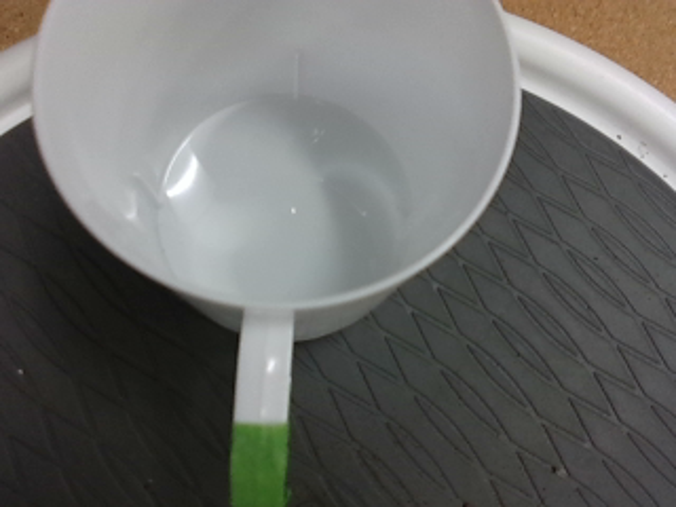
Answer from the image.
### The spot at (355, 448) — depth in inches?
about 6.3 in

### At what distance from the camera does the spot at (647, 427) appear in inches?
about 6.6 in

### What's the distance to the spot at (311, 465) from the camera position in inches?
about 6.2 in

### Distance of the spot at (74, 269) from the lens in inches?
about 6.6 in

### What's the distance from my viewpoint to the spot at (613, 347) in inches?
about 6.8 in

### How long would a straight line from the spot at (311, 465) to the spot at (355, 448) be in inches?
about 0.5 in

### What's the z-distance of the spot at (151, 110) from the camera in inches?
about 5.6 in

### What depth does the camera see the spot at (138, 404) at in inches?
about 6.3 in

